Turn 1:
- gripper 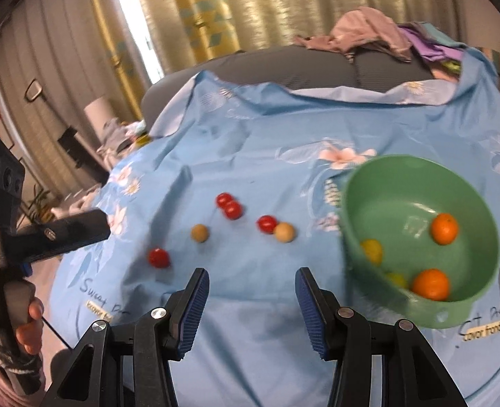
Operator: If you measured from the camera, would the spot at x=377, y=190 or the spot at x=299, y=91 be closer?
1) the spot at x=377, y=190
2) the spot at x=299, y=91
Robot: 1
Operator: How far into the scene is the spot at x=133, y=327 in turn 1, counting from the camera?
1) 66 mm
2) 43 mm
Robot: 1
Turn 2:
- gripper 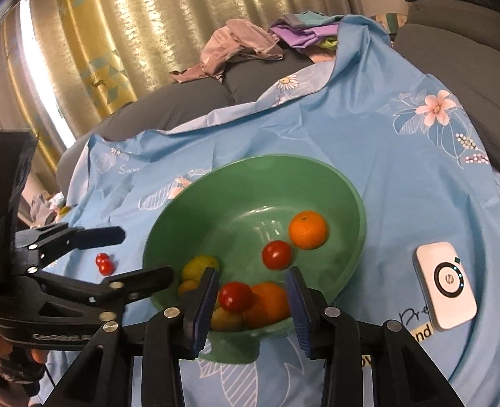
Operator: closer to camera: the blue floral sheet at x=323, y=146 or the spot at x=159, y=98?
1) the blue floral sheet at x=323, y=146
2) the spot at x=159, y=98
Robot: 1
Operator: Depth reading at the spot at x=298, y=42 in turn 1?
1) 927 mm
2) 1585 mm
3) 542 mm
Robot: 3
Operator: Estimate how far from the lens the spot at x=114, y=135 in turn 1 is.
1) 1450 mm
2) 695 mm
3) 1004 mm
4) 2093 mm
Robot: 2
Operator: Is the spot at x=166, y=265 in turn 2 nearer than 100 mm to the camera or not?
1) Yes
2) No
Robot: 2
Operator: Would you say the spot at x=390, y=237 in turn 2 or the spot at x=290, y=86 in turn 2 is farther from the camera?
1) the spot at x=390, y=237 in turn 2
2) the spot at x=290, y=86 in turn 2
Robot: 2
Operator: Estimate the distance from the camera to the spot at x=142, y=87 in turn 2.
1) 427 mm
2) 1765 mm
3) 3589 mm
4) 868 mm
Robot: 4
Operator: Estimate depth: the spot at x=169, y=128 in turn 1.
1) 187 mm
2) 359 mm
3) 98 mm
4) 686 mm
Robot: 4
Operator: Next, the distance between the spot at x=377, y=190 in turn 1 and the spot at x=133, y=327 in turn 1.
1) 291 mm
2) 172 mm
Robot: 1
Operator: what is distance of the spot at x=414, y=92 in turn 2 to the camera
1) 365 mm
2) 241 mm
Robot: 1
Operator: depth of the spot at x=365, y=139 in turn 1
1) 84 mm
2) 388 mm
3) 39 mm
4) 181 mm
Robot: 2
